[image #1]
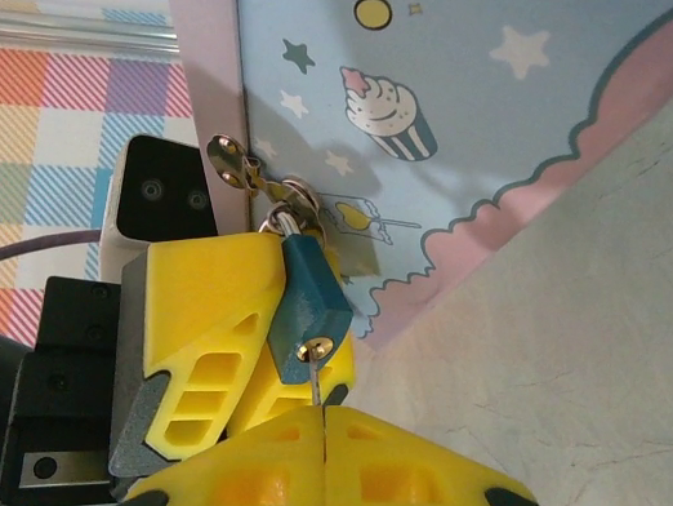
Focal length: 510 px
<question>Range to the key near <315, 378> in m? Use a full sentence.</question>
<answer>The distance from the camera to the key near <315, 378> comes out to 0.110 m.</answer>
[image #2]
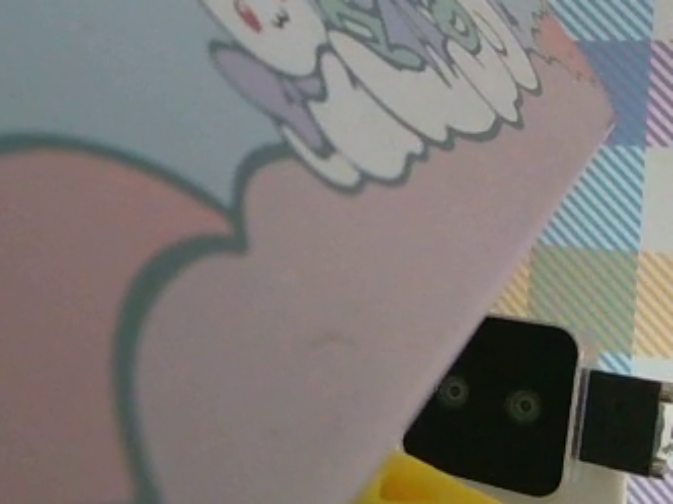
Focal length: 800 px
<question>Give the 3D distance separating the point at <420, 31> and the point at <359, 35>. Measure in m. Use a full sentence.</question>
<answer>The distance from the point at <420, 31> to the point at <359, 35> is 0.014 m.</answer>
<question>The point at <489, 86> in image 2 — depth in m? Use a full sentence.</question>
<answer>The distance from the camera to the point at <489, 86> in image 2 comes out to 0.104 m.</answer>
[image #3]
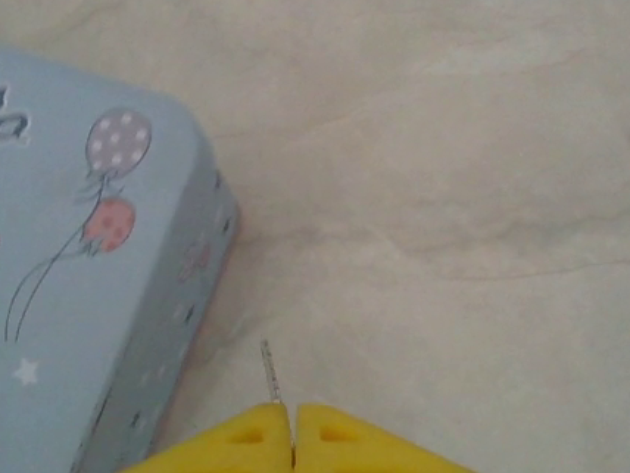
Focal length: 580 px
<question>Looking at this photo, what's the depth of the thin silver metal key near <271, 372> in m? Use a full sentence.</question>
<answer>From the viewpoint of this photo, the thin silver metal key near <271, 372> is 0.195 m away.</answer>
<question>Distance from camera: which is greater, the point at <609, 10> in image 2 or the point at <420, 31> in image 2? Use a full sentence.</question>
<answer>Comparing the point at <420, 31> in image 2 and the point at <609, 10> in image 2, the more distant object is the point at <609, 10> in image 2.</answer>
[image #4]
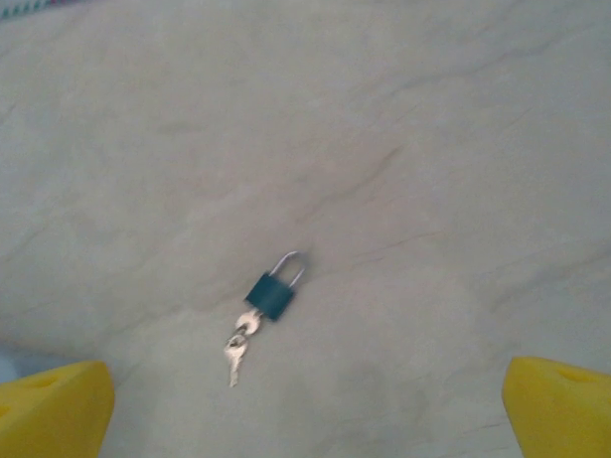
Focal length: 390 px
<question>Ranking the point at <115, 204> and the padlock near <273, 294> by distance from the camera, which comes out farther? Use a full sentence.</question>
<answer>Between the point at <115, 204> and the padlock near <273, 294>, the more distant from the lens is the point at <115, 204>.</answer>
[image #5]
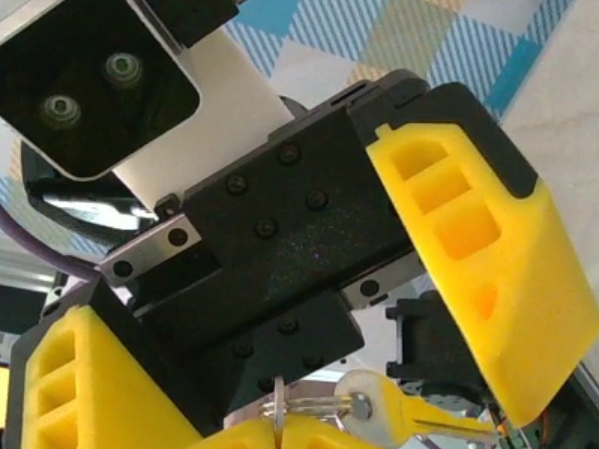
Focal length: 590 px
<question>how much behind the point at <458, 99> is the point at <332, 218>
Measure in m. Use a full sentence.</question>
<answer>The depth of the point at <332, 218> exceeds that of the point at <458, 99> by 0.035 m.</answer>
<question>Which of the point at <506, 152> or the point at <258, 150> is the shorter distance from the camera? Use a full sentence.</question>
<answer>In the comparison between the point at <506, 152> and the point at <258, 150>, the closer to the camera is the point at <506, 152>.</answer>
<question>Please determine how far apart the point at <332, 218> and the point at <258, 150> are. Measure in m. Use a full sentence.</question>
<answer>The distance from the point at <332, 218> to the point at <258, 150> is 0.028 m.</answer>
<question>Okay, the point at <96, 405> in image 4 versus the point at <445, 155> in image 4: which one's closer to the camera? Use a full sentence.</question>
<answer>Measured from the camera, the closer of the point at <96, 405> in image 4 and the point at <445, 155> in image 4 is the point at <96, 405> in image 4.</answer>
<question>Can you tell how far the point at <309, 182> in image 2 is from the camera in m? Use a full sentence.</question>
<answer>Judging by eye, the point at <309, 182> in image 2 is 0.066 m from the camera.</answer>
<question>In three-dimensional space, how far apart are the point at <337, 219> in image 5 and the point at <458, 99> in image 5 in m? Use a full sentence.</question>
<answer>The point at <458, 99> in image 5 lies at a distance from the point at <337, 219> in image 5 of about 0.050 m.</answer>
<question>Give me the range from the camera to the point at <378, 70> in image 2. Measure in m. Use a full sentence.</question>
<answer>The distance from the camera to the point at <378, 70> in image 2 is 0.083 m.</answer>
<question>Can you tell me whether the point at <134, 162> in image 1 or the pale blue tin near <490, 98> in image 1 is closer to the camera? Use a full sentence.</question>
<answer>Comparing the point at <134, 162> in image 1 and the pale blue tin near <490, 98> in image 1, the smaller distance from the camera belongs to the pale blue tin near <490, 98> in image 1.</answer>
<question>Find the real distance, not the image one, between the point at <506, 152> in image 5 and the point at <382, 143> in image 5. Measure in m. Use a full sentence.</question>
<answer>As the crow flies, the point at <506, 152> in image 5 to the point at <382, 143> in image 5 is 0.027 m.</answer>
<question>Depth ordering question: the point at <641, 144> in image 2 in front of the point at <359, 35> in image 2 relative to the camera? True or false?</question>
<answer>False.</answer>
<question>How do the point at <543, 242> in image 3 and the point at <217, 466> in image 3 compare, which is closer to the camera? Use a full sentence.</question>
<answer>In the depth comparison of the point at <543, 242> in image 3 and the point at <217, 466> in image 3, the closer one is the point at <217, 466> in image 3.</answer>
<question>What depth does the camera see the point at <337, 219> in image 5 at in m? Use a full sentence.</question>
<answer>The point at <337, 219> in image 5 is at a depth of 0.166 m.</answer>
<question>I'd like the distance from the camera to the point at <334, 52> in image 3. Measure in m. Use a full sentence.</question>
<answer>The point at <334, 52> in image 3 has a depth from the camera of 0.220 m.</answer>
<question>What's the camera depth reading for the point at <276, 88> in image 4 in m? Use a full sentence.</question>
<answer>Relative to the camera, the point at <276, 88> in image 4 sits at a depth of 0.325 m.</answer>
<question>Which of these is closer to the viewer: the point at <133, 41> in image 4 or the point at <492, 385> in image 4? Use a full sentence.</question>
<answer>Looking at the point at <133, 41> in image 4 and the point at <492, 385> in image 4, the camera sits closer to the point at <492, 385> in image 4.</answer>
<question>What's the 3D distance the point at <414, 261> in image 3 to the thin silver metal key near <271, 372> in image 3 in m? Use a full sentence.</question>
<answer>Between the point at <414, 261> in image 3 and the thin silver metal key near <271, 372> in image 3, the distance is 0.062 m.</answer>
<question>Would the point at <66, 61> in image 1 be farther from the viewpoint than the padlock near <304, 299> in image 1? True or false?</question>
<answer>True.</answer>
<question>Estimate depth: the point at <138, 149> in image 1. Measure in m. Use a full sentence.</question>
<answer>Relative to the camera, the point at <138, 149> in image 1 sits at a depth of 0.183 m.</answer>
